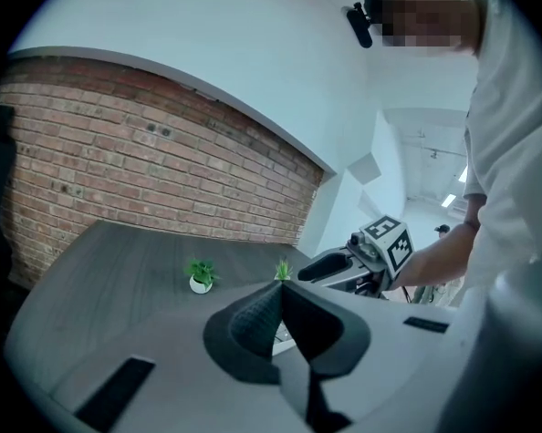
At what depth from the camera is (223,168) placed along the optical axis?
2.128 feet

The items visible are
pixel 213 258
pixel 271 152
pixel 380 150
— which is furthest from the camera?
pixel 380 150

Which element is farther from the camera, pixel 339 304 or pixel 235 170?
pixel 235 170

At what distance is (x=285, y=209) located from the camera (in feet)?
3.106

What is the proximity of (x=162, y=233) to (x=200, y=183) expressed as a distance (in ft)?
0.969

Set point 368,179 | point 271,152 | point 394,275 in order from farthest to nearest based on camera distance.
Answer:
point 368,179 > point 271,152 > point 394,275

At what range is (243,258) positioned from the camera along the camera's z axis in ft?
2.068

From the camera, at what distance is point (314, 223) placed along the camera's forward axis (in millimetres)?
1043

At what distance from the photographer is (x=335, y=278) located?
0.621 ft

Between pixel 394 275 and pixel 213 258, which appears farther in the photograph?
pixel 213 258

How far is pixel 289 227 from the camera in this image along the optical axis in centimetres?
102.4

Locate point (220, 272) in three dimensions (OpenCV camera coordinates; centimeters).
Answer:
(-18.5, 20.4, 47.3)

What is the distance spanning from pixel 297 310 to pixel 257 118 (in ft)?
2.421

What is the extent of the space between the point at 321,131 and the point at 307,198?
49.0 cm

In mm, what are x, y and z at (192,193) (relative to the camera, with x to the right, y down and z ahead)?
(-376, -106, 605)

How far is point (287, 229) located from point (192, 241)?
64.3 centimetres

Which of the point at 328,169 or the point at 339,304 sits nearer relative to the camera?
the point at 339,304

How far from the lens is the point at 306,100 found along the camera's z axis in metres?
0.615

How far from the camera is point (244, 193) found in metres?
0.754

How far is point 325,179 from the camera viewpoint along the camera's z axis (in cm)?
102.4

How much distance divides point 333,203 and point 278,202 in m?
0.408

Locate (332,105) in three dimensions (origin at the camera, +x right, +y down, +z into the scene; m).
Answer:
(0.408, -0.752, 0.719)

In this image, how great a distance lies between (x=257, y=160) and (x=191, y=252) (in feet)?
1.860
